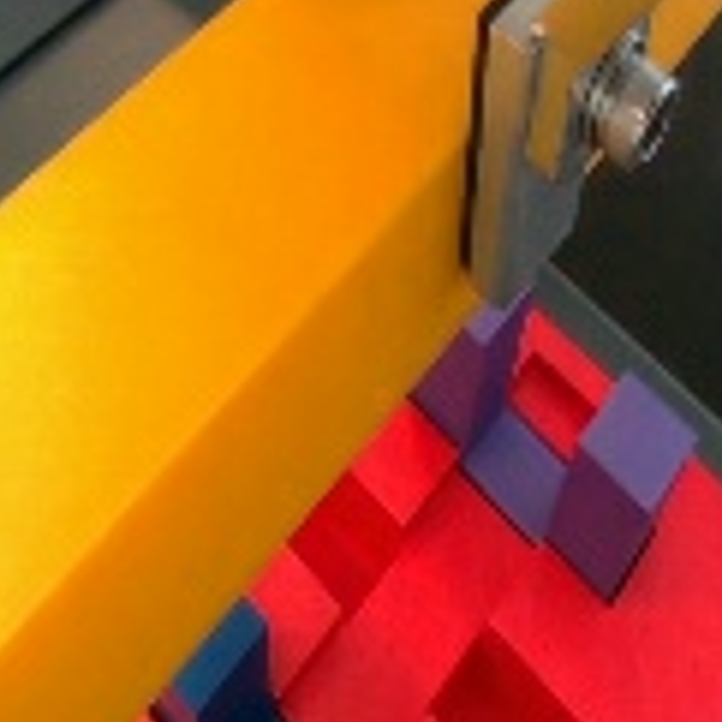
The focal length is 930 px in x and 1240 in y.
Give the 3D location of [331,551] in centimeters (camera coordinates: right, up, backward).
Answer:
(-1.3, -6.1, -39.9)

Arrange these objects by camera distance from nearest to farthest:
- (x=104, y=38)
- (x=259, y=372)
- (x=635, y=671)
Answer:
(x=259, y=372), (x=635, y=671), (x=104, y=38)

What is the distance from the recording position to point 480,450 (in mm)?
383

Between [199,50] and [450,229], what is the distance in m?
0.04

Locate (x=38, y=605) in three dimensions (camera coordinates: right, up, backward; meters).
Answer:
(-0.031, -0.018, -0.091)

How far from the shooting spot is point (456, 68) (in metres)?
0.12

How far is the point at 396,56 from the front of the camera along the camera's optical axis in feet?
0.41

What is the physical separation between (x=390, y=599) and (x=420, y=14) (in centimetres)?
25.1

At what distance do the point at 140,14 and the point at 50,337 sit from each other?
47.3cm

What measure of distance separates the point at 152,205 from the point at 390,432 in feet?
0.88

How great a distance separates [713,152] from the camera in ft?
1.27

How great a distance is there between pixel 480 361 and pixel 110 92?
28.1cm

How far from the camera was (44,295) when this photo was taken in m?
0.11

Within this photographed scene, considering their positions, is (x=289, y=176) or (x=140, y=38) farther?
(x=140, y=38)

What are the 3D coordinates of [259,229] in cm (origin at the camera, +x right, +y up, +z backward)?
(-1.2, 1.2, -11.1)

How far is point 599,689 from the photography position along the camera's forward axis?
13.15 inches

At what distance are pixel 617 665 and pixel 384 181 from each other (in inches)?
10.23

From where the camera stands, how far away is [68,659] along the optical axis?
0.10 m

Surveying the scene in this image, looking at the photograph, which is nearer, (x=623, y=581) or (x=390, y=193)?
(x=390, y=193)

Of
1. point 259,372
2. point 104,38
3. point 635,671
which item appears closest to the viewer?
point 259,372

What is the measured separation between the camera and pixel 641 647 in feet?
1.12

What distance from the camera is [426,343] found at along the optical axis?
138 millimetres

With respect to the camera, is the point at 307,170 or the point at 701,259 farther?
the point at 701,259
